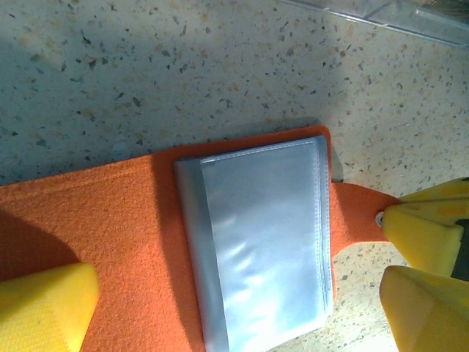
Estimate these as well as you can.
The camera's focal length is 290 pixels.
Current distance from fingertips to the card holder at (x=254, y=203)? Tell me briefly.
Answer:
About 1.4 in from the card holder at (x=254, y=203).
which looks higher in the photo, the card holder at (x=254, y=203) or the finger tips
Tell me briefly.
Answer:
The card holder at (x=254, y=203) is higher in the photo.
